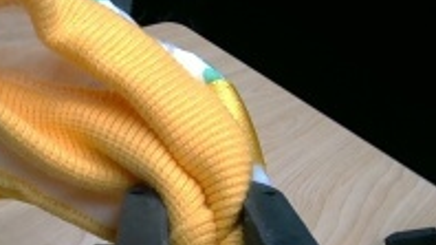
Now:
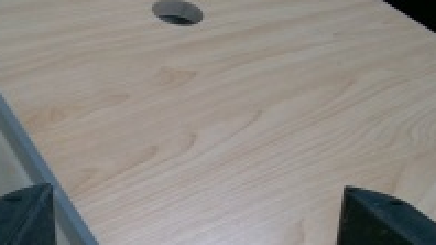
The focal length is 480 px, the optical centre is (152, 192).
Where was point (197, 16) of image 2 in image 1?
hidden
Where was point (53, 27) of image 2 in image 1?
out of view
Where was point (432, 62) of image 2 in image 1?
[295, 127]
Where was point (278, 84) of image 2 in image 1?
hidden
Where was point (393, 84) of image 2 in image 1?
[263, 153]
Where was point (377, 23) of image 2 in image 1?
[247, 92]
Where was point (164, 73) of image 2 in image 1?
hidden
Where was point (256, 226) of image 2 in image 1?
out of view
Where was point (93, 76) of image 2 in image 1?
out of view
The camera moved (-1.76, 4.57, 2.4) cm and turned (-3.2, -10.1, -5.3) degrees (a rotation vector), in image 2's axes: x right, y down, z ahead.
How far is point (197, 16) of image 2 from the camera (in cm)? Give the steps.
In image 1: hidden, so can't triangulate
Depth: about 45.8 cm
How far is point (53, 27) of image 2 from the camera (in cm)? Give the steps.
In image 1: out of view, so can't triangulate
Depth: about 40.9 cm
